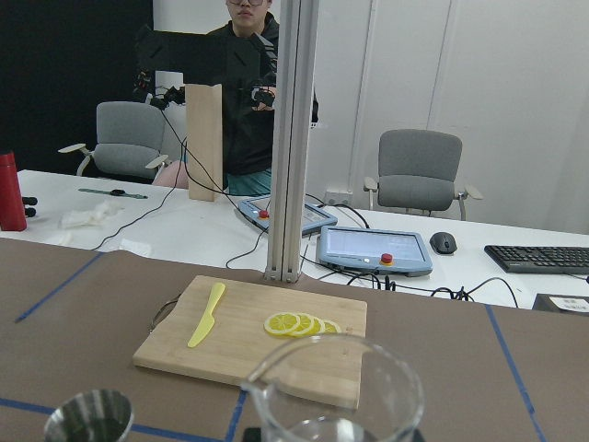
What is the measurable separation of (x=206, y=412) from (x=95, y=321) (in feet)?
0.914

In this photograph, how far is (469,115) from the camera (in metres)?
2.500

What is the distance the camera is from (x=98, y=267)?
860 mm

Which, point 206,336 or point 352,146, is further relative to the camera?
point 352,146

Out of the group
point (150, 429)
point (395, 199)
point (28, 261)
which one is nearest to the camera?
point (150, 429)

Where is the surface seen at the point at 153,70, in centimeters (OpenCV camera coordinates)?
(-45.8, -48.0, 136.9)

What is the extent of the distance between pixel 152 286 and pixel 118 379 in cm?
23.6

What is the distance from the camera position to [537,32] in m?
2.294

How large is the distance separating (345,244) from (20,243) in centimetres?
78.9

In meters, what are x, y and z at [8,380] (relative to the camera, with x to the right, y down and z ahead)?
(-0.394, 0.222, 0.582)

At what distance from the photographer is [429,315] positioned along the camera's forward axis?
0.781m

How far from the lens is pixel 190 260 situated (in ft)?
3.674

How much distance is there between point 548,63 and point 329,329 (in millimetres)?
2369

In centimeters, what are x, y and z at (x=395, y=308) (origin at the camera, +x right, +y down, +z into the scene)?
(18.6, 16.6, 79.3)

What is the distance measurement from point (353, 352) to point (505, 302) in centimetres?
92.1

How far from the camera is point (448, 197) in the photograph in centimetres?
226.6

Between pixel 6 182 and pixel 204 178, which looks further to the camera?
pixel 204 178

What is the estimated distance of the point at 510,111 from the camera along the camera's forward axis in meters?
2.466

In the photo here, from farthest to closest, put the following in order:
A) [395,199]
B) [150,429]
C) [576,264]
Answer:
[395,199] > [576,264] > [150,429]

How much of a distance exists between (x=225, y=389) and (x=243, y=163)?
1.203 metres

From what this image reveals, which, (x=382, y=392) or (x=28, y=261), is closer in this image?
(x=382, y=392)

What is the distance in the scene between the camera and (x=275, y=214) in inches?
31.12

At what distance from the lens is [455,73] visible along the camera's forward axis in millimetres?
2420
